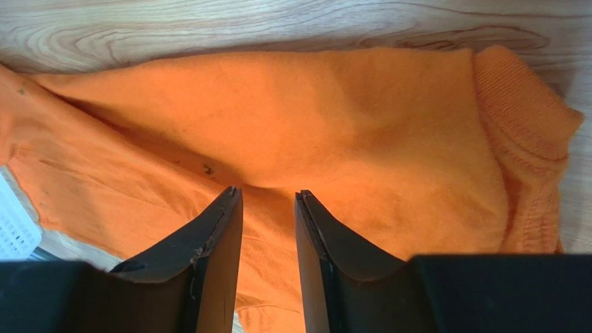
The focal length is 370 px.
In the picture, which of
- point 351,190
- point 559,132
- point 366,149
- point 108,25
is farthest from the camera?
point 108,25

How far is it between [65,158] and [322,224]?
362 mm

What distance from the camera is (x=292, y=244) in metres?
0.258

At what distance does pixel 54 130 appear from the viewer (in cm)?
33.8

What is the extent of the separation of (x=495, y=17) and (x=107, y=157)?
30.4 cm

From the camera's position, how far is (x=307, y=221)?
0.105 metres

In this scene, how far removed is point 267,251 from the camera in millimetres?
276

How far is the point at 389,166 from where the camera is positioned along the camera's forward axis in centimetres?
17.7

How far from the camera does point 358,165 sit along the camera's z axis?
18.7cm

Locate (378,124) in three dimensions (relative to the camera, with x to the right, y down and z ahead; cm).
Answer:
(3.8, -1.9, 17.2)

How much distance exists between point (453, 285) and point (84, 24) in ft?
0.933

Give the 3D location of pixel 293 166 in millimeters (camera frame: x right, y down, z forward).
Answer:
(-2, 0, 215)

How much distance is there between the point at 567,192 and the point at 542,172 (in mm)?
20

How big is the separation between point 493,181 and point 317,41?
0.319 feet

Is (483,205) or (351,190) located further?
(351,190)

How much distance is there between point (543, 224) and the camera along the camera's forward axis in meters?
0.165

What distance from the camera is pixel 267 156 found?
22.4 centimetres

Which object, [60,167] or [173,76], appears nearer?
[173,76]

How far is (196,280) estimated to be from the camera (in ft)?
0.217

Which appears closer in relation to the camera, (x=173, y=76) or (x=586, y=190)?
(x=586, y=190)

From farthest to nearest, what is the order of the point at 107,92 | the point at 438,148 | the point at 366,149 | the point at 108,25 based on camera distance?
the point at 107,92 > the point at 108,25 > the point at 366,149 > the point at 438,148

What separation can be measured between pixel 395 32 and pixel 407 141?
0.047 m

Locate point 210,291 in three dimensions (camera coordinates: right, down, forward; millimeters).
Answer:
(-18, 27, 78)
